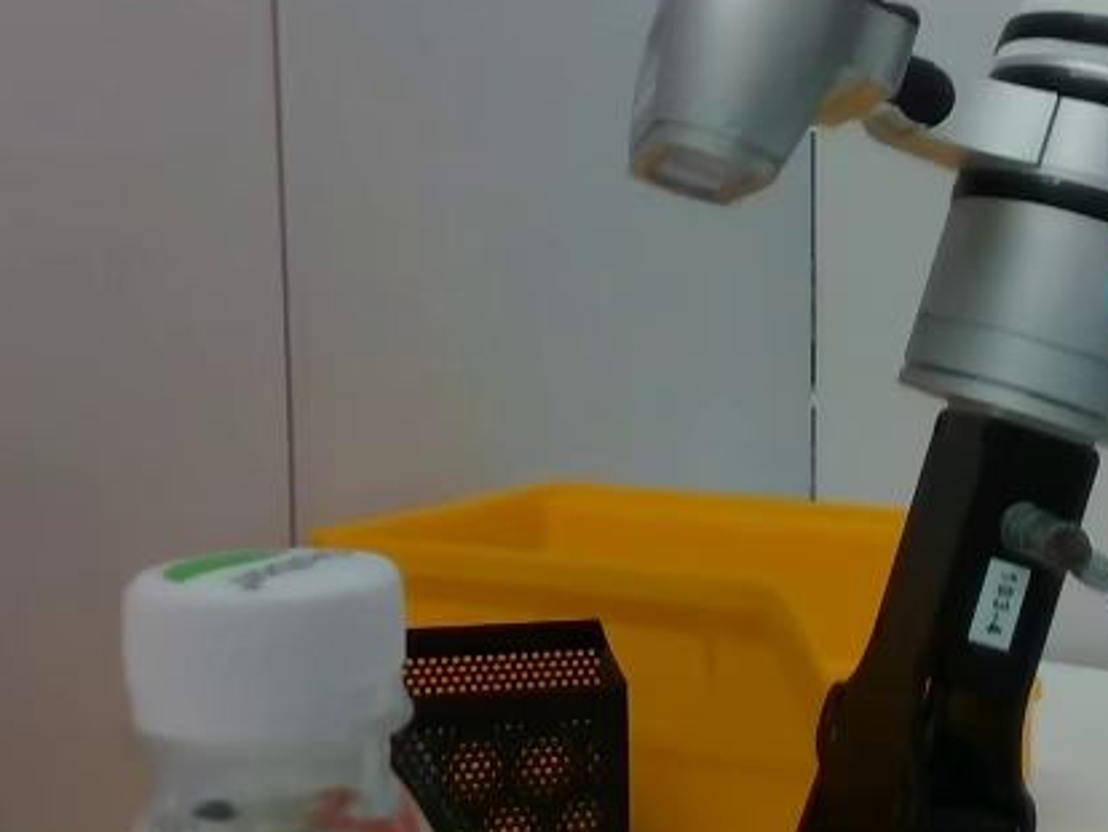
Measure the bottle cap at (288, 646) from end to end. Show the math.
Real size ≈ 3.1 cm
Edges: (124, 654), (402, 642)
Size in pixels = √((402 - 124)² + (654 - 642)²) = 278 px
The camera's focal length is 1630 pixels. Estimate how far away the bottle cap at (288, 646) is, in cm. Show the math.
Depth = focal length · real size / size in pixels = 1630 · 3.1 / 278 = 18.2 cm
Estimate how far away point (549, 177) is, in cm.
70.5
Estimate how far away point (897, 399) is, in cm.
90.7
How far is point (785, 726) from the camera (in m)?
0.478
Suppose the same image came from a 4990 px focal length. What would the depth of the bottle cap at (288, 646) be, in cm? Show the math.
Depth = focal length · real size / size in pixels = 4990 · 3.1 / 278 = 55.6 cm
